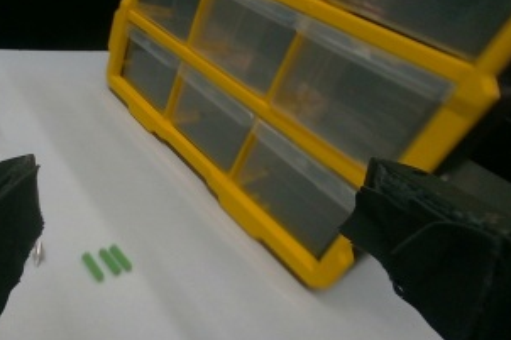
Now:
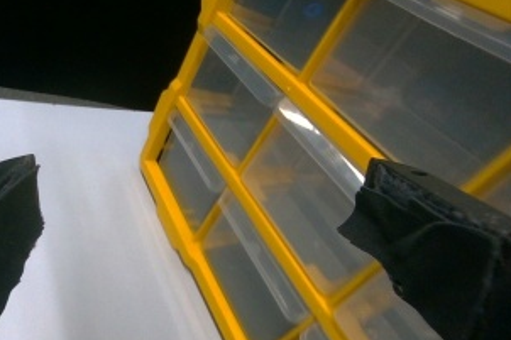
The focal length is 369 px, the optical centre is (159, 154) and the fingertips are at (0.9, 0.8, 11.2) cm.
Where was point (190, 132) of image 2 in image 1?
[144, 34]
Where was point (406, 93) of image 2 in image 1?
out of view
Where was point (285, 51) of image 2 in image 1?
out of view
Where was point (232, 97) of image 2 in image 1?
[173, 7]
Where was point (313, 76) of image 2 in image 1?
out of view
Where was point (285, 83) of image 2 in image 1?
out of view
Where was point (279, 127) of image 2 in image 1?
out of view
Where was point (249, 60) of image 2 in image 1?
out of view
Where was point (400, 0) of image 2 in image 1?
out of view
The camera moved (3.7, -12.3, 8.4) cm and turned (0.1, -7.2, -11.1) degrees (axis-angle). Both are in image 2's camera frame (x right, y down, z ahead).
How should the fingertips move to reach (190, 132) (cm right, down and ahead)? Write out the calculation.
In image 1: (144, 34)
Lens distortion: small
Without the rotation = (144, 34) rotated by (-0.1, 7.2, 11.1) degrees = (214, 38)
Shift in y = 38 - 132 = -94 px
Pixels from centre = 38 - 154 = -116 px
Depth = (focal length * move down - pixels from centre * move ahead) / shift = (369 * (-12.3) - (-116) * 8.4) / (-94) = (-4538.7 - (-974.4)) / (-94) = -3564.3 / (-94) = 37.9 cm
Right of the camera = (x - centre x) * depth / focal length = (190 - 159) * 37.9 / 369 = 3.2 cm
Down from the camera = (y - centre y) * depth / focal length = (132 - 154) * 37.9 / 369 = -2.3 cm
Offset = (right, down, depth) - fingertips = (3.2, -2.3, 37.9) - (0.9, 0.8, 11.2) = (2.3, -3.1, 26.7) cm
Would closing now pinch that exact spot? no
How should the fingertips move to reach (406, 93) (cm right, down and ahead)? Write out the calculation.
In image 1: out of view, so can't triangulate
Depth by eye ~ 20.8 cm
Right of the camera ~ 14.1 cm
Down from the camera ~ -3.5 cm
Offset = (right, down, depth) - fingertips = (14.1, -3.5, 20.8) - (0.9, 0.8, 11.2) = (13.2, -4.3, 9.6) cm
Would closing now pinch that exact spot? no
